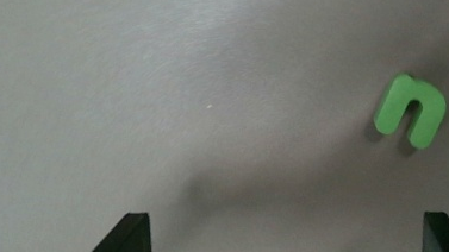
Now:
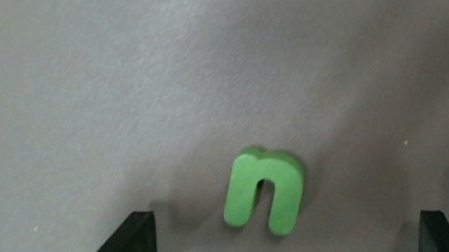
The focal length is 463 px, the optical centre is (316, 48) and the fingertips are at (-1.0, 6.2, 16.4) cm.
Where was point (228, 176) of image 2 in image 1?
[386, 90]
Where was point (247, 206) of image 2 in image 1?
[396, 118]
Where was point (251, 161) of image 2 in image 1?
[409, 82]
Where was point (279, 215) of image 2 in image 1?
[420, 131]
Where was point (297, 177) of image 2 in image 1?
[442, 103]
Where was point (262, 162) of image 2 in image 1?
[417, 85]
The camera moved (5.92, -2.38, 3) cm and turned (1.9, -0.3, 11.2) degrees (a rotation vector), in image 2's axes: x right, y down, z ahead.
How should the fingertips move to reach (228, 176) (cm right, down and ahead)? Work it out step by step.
Match in image 1: (386, 90)
Lens distortion: small
With the camera's turn undone = (386, 90) rotated by (-1.9, 0.3, -11.2) degrees = (397, 91)
Shift in x = 397 - 228 = 169 px
Pixels from centre = 397 - 316 = 81 px
Depth = (focal length × move right - pixels from centre × move ahead) / shift = (463 × 5.92 - 81 × 3) / 169 = (2740.96 - 243) / 169 = 2497.96 / 169 = 14.8 cm
Right of the camera = (x - centre x) × depth / focal length = (228 - 316) × 14.8 / 463 = -2.8 cm
Down from the camera = (y - centre y) × depth / focal length = (176 - 48) × 14.8 / 463 = 4.1 cm
Offset = (right, down, depth) - fingertips = (-2.8, 4.1, 14.8) - (-1.0, 6.2, 16.4) = (-1.8, -2.1, -1.6) cm
Between the fingers? no
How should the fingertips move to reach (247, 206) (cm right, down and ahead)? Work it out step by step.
Match in image 1: (396, 118)
Lens distortion: small
With the camera's turn undone = (396, 118) rotated by (-1.9, 0.3, -11.2) degrees = (413, 117)
Shift in x = 413 - 247 = 166 px
Pixels from centre = 413 - 316 = 97 px
Depth = (focal length × move right - pixels from centre × move ahead) / shift = (463 × 5.92 - 97 × 3) / 166 = (2740.96 - 291) / 166 = 2449.96 / 166 = 14.8 cm
Right of the camera = (x - centre x) × depth / focal length = (247 - 316) × 14.8 / 463 = -2.2 cm
Down from the camera = (y - centre y) × depth / focal length = (206 - 48) × 14.8 / 463 = 5.1 cm
Offset = (right, down, depth) - fingertips = (-2.2, 5.1, 14.8) - (-1.0, 6.2, 16.4) = (-1.2, -1.1, -1.6) cm
Between the fingers? maybe
